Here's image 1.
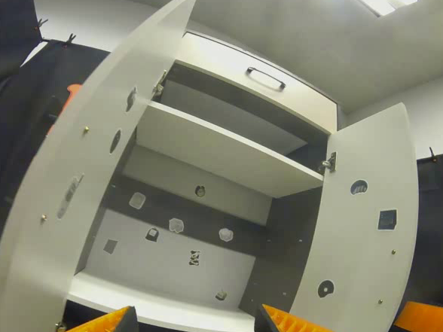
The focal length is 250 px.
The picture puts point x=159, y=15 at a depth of 0.249 meters.
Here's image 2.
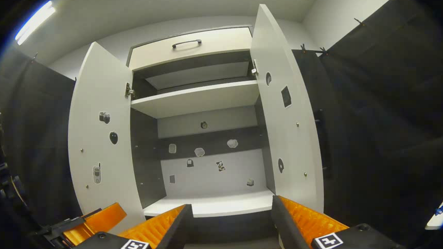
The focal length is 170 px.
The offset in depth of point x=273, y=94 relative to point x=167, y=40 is -0.197 meters.
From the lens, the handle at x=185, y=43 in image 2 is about 0.583 meters away.
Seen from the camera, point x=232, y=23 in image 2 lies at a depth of 1.719 meters.
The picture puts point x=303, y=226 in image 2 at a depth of 0.080 meters.
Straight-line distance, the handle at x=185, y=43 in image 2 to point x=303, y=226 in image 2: 0.702 meters.
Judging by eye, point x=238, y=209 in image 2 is 0.490 meters from the camera.
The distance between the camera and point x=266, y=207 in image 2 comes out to 0.465 meters.
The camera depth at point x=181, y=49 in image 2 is 0.578 meters.
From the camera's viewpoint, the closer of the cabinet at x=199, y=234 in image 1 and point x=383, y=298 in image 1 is point x=383, y=298 in image 1.
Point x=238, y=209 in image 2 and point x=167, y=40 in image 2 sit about 0.802 meters from each other.
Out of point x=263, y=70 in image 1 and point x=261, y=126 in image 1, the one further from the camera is point x=261, y=126 in image 1.
